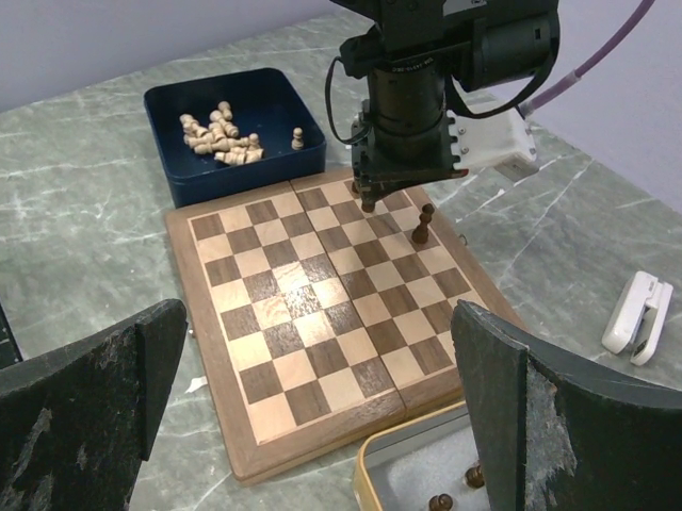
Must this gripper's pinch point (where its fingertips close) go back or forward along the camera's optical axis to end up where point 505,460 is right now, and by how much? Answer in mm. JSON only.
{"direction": "back", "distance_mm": 45}

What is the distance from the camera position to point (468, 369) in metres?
0.130

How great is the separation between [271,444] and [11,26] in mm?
616

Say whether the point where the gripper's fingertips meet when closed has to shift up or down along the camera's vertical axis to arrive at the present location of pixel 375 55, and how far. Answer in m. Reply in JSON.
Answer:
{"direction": "up", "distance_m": 0.151}

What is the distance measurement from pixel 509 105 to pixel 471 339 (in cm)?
28.3

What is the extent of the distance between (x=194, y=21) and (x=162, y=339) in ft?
2.437

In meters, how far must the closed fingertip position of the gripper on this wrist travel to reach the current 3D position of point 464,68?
0.247

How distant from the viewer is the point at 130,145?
1.949 ft

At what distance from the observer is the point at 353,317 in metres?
0.430

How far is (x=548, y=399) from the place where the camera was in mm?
84

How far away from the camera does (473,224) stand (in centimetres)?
55.0

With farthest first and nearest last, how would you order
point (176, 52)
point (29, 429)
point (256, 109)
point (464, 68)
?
point (176, 52) → point (256, 109) → point (464, 68) → point (29, 429)

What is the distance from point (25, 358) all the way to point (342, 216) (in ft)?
1.086

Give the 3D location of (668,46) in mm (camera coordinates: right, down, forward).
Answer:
(371, -237, 522)

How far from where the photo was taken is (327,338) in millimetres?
415

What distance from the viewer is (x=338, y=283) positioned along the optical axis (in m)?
0.452

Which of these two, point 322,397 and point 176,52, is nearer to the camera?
point 322,397

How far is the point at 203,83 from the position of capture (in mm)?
601

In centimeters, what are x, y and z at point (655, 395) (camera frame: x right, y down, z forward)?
(4.7, 2.1, 6.9)

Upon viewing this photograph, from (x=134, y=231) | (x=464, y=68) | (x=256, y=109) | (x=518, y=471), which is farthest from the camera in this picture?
(x=256, y=109)

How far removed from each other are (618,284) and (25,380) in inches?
22.05

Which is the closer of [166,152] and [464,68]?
[464,68]

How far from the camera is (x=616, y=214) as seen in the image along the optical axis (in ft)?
1.899

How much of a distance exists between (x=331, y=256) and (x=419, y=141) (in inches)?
6.13

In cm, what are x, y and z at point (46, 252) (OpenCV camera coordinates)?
(-31.1, -0.3, 48.1)

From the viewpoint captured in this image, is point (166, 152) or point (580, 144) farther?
point (580, 144)

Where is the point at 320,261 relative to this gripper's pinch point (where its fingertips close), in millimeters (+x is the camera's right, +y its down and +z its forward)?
(-14, -12, 318)
